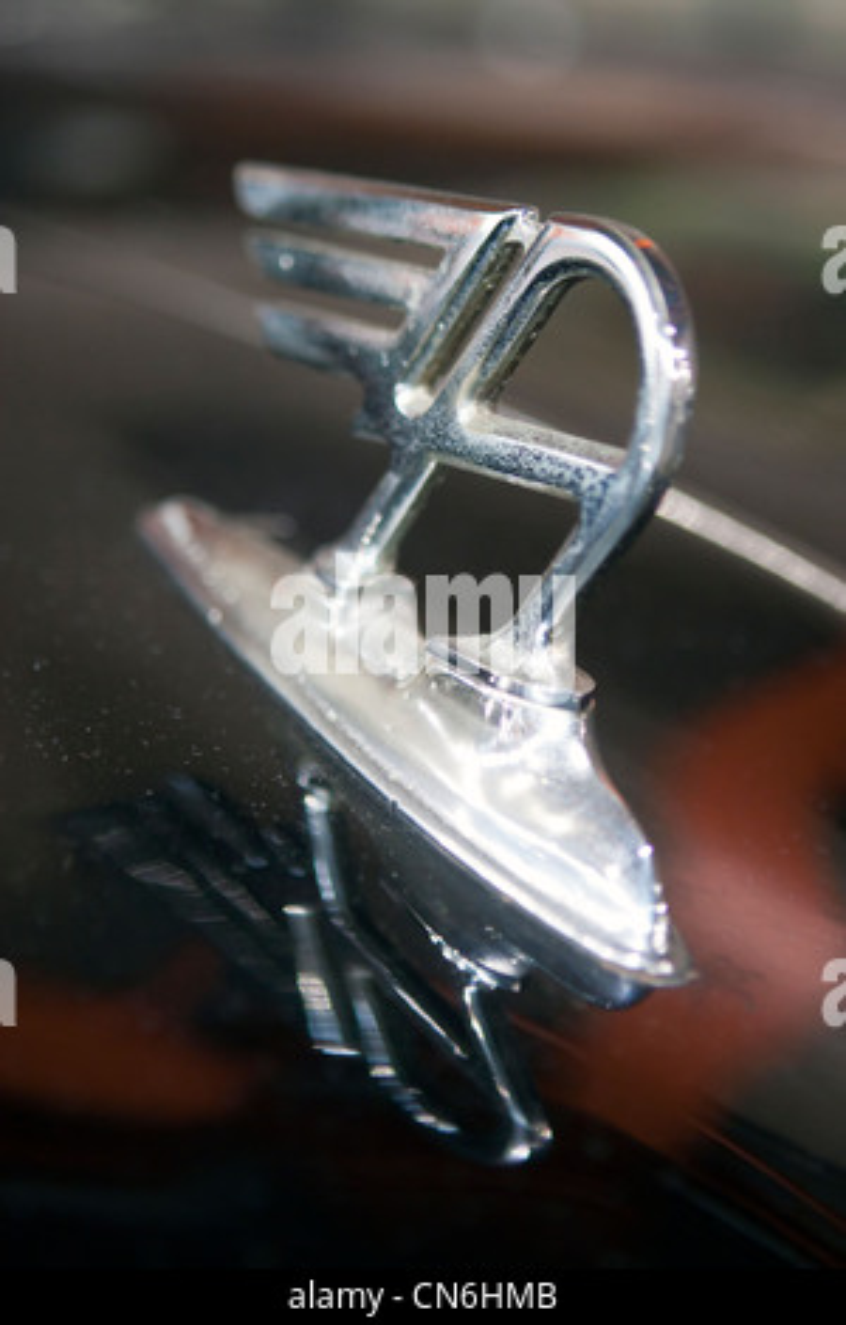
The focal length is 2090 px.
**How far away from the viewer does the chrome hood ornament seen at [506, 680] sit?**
28.6cm

